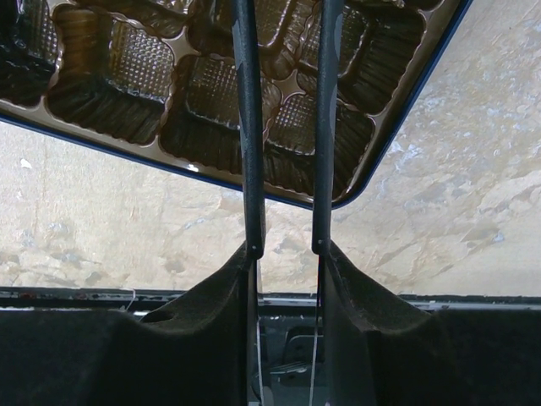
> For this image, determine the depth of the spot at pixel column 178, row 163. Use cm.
15.6 centimeters
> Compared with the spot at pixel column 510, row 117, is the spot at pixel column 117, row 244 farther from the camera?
yes
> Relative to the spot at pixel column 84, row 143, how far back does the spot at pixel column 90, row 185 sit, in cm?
7.5 centimeters
